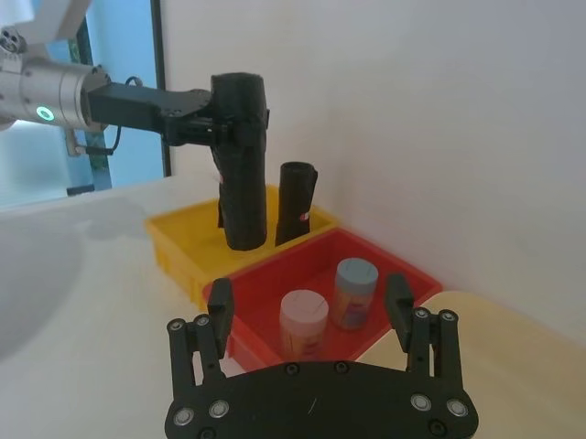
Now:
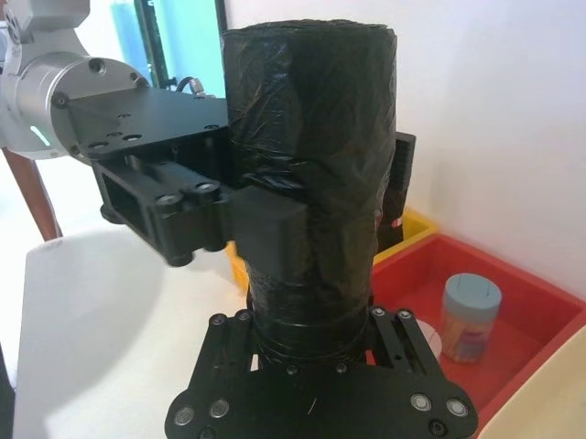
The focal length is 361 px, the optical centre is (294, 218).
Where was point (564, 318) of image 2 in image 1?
[423, 293]
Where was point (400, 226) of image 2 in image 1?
[307, 220]
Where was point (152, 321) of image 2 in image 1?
[72, 302]
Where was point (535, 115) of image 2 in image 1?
[408, 136]
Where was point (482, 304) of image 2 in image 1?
[363, 280]
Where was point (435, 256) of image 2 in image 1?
[334, 246]
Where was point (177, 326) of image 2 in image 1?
[98, 306]
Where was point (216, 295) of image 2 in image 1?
[138, 279]
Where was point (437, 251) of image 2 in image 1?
[336, 242]
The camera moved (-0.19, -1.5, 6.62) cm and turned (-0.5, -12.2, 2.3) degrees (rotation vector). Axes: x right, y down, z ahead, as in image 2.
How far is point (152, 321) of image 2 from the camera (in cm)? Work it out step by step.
Same point in image 1: (72, 302)
Lens distortion: small
Corrected for the turn = (72, 302) rotated by (0.5, 12.2, -2.3) degrees = (170, 297)
Disparity in y = 297 - 321 = -24 px
Pixels from centre = 297 - 218 = 79 px
Depth = (focal length × move down - pixels from centre × move ahead) / disparity = (361 × (-1.5) - 79 × 6.62) / (-24) = (-541.5 - 522.98) / (-24) = -1064.48 / (-24) = 44.4 cm
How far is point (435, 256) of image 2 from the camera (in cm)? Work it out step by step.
Same point in image 1: (334, 246)
Lens distortion: small
Corrected for the turn = (334, 246) rotated by (0.5, 12.2, -2.3) degrees = (416, 241)
Disparity in x = 416 - 435 = -19 px
Pixels from centre = 416 - 294 = 122 px
Depth = (focal length × move right - pixels from centre × move ahead) / disparity = (361 × (-0.19) - 122 × 6.62) / (-19) = (-68.59 - 807.64) / (-19) = -876.23 / (-19) = 46.1 cm
